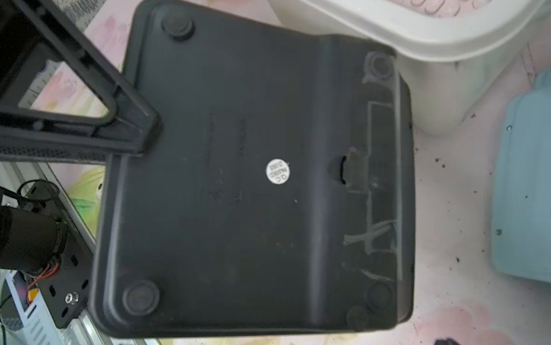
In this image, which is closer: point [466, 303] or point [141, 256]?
point [141, 256]

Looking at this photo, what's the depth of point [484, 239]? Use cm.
22.3

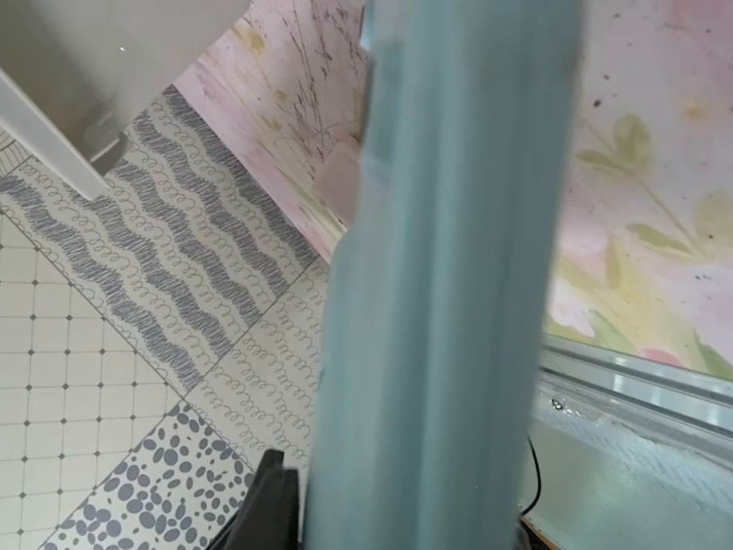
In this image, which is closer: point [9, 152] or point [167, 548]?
point [9, 152]

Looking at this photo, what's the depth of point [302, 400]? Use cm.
81.5

